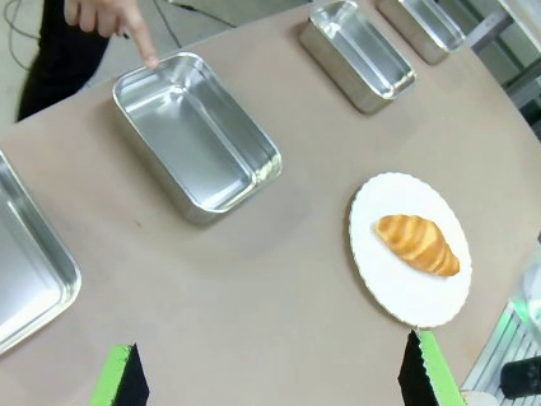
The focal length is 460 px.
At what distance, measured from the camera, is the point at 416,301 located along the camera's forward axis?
586mm

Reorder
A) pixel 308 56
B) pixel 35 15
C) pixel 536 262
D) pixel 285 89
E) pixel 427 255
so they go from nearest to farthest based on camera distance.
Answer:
pixel 427 255 < pixel 285 89 < pixel 308 56 < pixel 536 262 < pixel 35 15

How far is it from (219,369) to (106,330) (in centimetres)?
12.1

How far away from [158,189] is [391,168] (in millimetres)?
358

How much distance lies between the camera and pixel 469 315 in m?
0.64

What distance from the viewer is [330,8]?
70.9cm

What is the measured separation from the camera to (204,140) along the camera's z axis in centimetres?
54.6

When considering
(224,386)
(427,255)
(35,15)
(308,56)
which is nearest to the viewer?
(224,386)

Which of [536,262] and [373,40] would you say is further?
[536,262]

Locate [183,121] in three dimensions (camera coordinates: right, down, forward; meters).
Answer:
(-0.103, -0.099, 0.543)

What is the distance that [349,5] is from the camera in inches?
28.41

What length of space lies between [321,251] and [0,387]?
389mm

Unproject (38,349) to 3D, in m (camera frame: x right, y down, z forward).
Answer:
(-0.213, 0.134, 0.373)

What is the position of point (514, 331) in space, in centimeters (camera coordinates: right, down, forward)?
(54.7, 27.6, 90.0)

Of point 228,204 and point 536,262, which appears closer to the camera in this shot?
point 228,204

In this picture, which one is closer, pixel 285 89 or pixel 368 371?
pixel 368 371

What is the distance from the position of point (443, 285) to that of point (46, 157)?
54.0 centimetres

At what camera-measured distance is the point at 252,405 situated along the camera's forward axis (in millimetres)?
443

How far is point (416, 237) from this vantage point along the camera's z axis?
587 millimetres

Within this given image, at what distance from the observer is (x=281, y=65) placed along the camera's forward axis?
661 millimetres

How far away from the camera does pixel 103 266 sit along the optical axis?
1.422 feet

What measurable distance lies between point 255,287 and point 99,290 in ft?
0.55

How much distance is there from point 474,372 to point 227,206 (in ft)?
2.08
